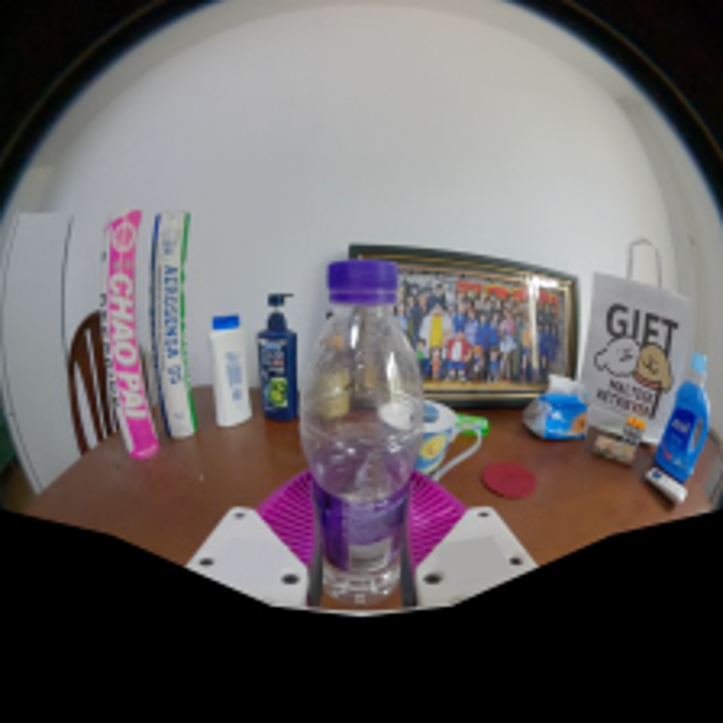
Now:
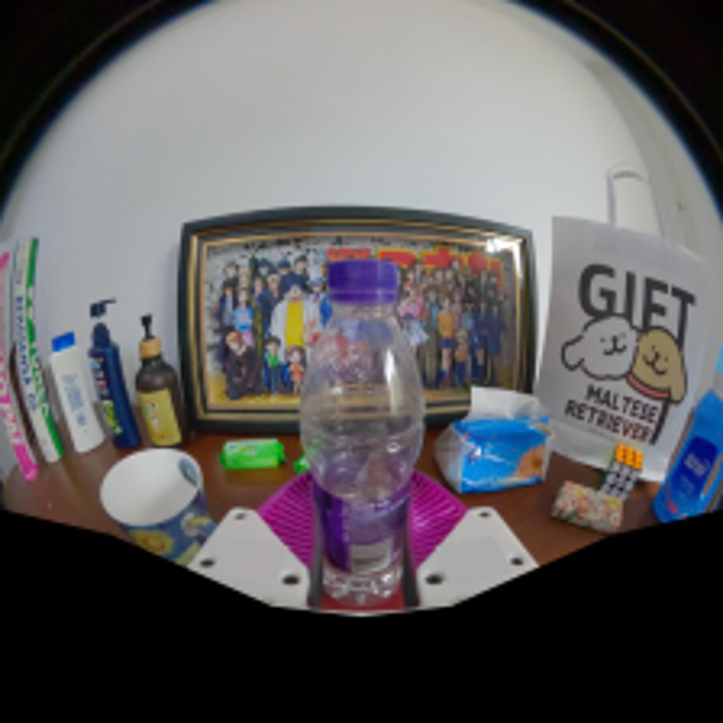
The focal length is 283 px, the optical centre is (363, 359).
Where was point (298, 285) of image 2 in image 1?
[439, 304]
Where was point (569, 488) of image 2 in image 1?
[601, 438]
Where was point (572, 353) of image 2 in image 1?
[601, 359]
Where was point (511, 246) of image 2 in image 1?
[564, 287]
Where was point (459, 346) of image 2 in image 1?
[533, 354]
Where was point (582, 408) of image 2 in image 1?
[606, 394]
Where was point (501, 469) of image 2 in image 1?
[564, 426]
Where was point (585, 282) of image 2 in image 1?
[610, 315]
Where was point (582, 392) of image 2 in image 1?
[606, 383]
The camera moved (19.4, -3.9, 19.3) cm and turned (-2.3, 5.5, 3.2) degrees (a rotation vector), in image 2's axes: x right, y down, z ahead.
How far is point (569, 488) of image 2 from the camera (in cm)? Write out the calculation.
Same point in image 1: (601, 438)
Lens distortion: too large to triangulate
Estimated depth ≈ 23.8 cm
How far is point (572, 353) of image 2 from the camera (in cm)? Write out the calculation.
Same point in image 1: (601, 359)
Lens distortion: too large to triangulate
Estimated depth ≈ 31.1 cm
